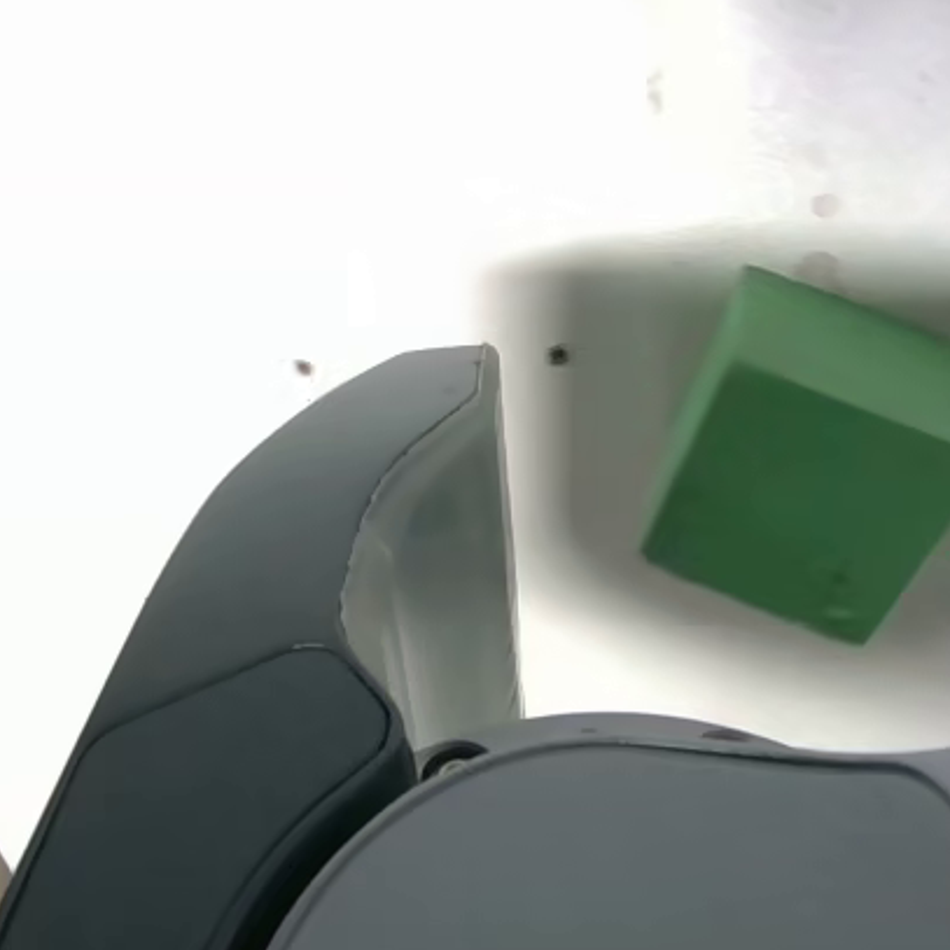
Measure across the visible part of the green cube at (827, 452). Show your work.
Actual span ≈ 5.4 cm
Opposite edges: (766, 611), (882, 312)
Span in the image = √((882 - 766)² + (611 - 312)²) = 321 px
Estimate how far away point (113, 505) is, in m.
0.241
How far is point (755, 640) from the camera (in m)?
0.200
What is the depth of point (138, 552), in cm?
24.7
